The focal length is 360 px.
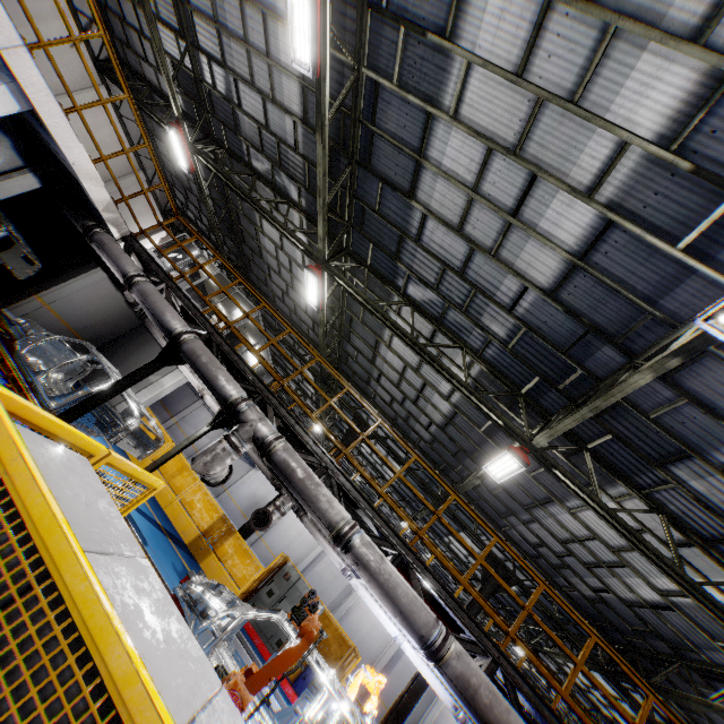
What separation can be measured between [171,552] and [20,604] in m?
11.4

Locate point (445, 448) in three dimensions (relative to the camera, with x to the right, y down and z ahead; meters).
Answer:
(3.29, 3.42, 14.30)

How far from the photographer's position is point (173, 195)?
2181 centimetres

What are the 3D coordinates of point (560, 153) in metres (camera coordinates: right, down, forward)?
(3.10, -3.26, 5.66)

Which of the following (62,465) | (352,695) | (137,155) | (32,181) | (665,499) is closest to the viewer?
(62,465)

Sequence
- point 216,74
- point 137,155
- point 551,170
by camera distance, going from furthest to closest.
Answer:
point 137,155 → point 216,74 → point 551,170

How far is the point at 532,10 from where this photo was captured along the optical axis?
195 inches

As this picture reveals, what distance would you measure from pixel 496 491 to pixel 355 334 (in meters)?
7.87

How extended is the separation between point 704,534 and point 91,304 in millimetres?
20062

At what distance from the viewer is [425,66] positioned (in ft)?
21.1

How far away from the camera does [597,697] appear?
1755cm

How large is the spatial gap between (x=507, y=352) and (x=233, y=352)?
21.3 ft

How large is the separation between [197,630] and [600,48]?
1066 cm

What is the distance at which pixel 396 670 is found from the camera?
78.9 ft

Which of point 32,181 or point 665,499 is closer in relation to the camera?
point 665,499

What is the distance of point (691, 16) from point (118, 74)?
9.28 m

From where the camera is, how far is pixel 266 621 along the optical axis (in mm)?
12664

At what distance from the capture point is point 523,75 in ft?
17.9

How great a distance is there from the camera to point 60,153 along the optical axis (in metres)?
7.75

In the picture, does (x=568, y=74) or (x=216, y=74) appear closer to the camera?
(x=568, y=74)

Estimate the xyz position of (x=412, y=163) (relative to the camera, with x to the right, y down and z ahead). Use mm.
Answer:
(1089, -4293, 7828)

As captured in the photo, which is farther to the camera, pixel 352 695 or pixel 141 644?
pixel 352 695

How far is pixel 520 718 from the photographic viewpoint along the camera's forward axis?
4930 mm
